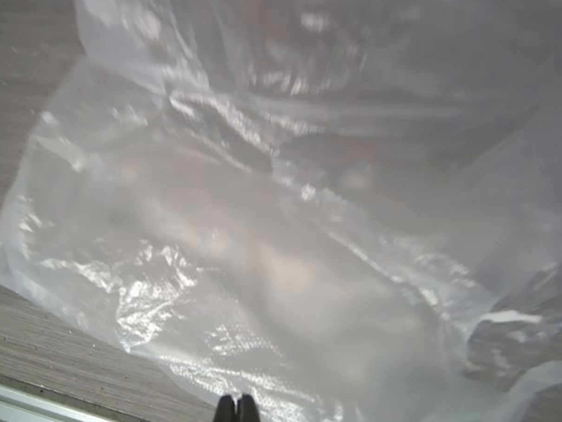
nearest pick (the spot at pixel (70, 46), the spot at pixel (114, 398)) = The spot at pixel (70, 46).
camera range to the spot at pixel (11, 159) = 190 millimetres.
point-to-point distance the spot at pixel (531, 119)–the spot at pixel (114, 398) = 318 millimetres.
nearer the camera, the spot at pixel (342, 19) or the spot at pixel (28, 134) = The spot at pixel (342, 19).
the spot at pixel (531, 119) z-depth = 165 millimetres.
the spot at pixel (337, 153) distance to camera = 173 millimetres.
